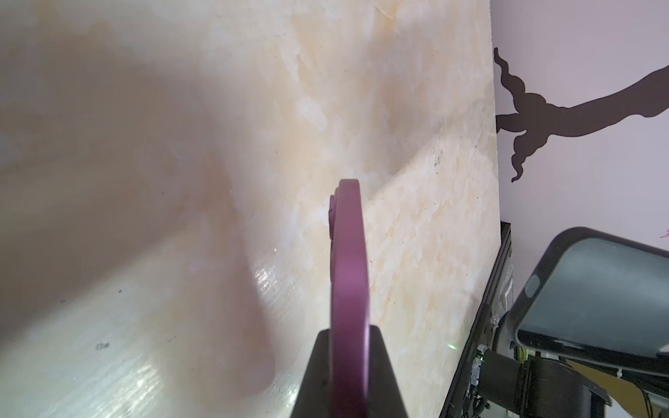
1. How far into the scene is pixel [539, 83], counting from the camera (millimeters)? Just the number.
491
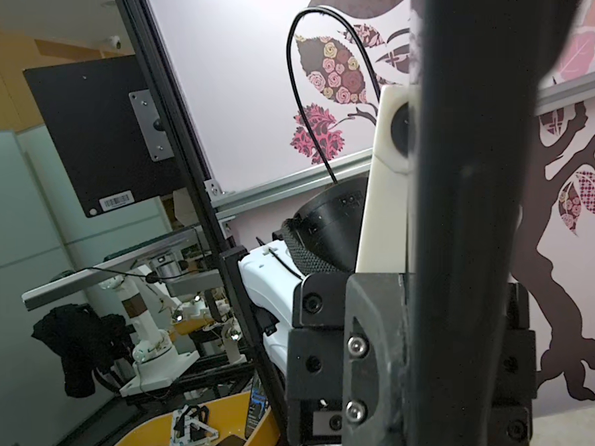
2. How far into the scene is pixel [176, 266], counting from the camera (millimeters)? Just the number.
1008
